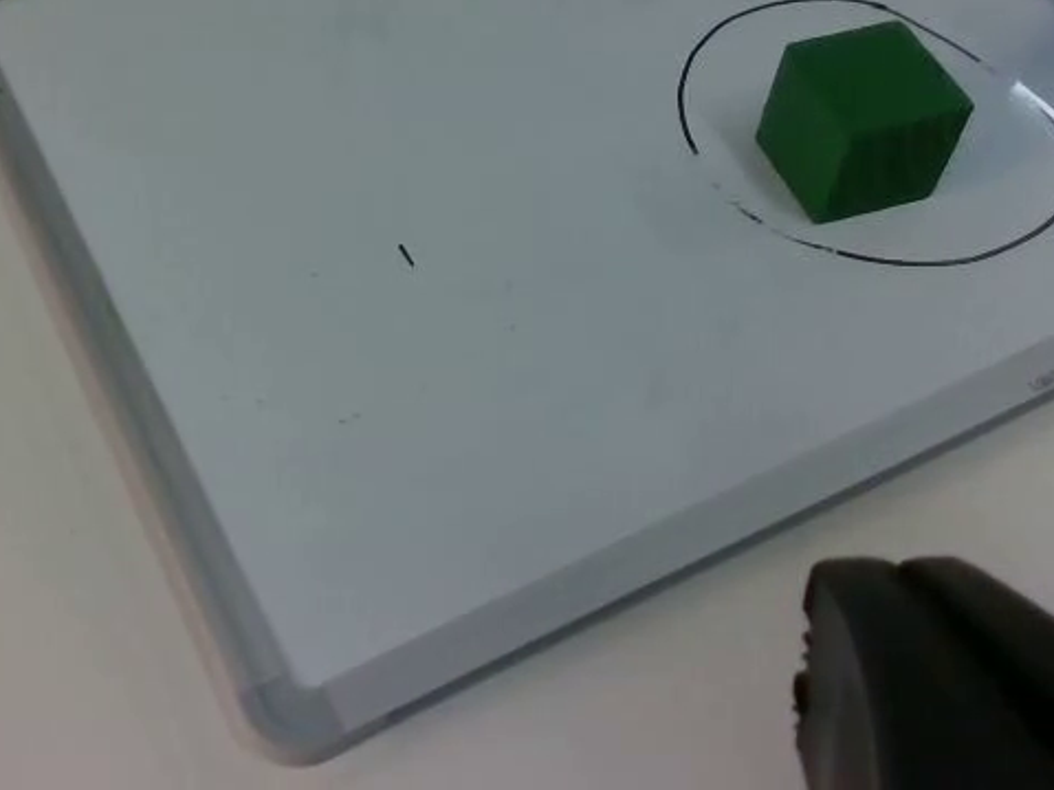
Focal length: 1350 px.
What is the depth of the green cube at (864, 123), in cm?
50.5
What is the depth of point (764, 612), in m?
0.415
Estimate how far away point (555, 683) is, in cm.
40.0
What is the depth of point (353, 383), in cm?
47.0
